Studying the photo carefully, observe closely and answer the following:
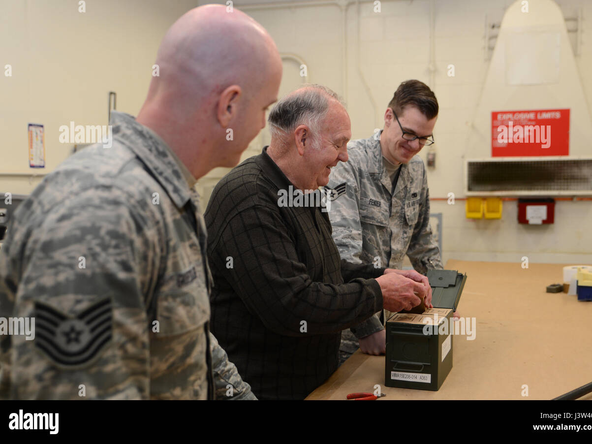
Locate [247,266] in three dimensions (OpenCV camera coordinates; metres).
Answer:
(-0.12, 0.11, 1.27)

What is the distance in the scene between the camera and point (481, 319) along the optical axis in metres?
2.06

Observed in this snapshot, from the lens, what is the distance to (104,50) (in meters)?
3.65

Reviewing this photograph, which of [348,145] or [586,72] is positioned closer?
[348,145]

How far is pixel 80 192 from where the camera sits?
2.02 feet

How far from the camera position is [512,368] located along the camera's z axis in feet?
4.93

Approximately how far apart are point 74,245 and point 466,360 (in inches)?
52.2

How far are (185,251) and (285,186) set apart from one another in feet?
2.39

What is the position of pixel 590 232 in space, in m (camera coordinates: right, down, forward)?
(2.25, 0.08, 3.91)

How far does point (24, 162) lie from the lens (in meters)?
3.01

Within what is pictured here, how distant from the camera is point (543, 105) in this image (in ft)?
12.7

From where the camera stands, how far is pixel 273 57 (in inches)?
32.5

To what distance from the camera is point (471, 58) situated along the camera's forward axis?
4076 mm

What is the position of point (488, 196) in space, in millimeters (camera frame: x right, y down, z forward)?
(1507, -202, 4016)

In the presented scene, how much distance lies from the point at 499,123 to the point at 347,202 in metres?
2.55

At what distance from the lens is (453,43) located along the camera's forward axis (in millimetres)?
4106

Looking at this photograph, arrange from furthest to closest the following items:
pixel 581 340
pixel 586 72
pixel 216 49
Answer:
pixel 586 72 → pixel 581 340 → pixel 216 49

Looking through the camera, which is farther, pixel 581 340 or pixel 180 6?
pixel 180 6

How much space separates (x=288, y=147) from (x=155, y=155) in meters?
0.78

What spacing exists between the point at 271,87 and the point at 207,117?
13 cm

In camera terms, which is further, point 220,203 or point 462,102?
point 462,102

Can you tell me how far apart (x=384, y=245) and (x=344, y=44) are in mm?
2672

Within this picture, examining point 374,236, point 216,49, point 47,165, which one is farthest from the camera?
point 47,165
